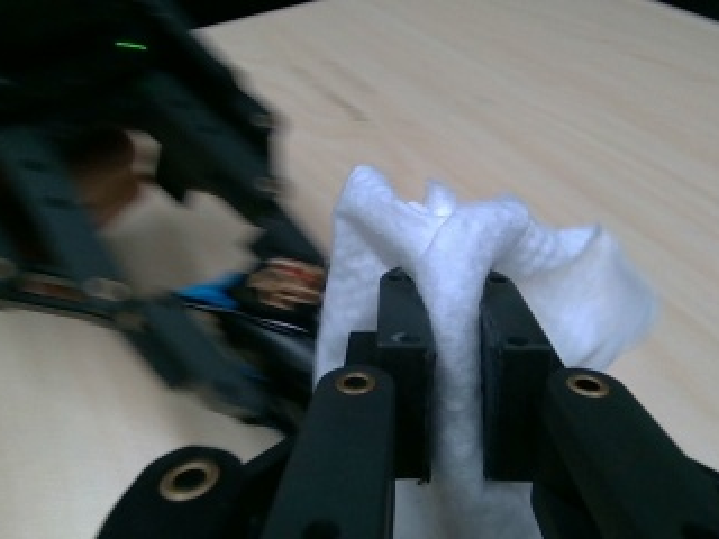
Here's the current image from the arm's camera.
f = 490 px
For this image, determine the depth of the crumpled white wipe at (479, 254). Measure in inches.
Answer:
3.6
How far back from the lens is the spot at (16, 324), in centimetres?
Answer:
21.0
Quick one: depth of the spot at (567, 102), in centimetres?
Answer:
31.5
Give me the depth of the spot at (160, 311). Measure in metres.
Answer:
0.122
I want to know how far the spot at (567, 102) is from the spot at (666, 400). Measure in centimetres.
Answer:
21.7
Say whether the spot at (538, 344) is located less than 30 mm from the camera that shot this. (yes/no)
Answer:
No
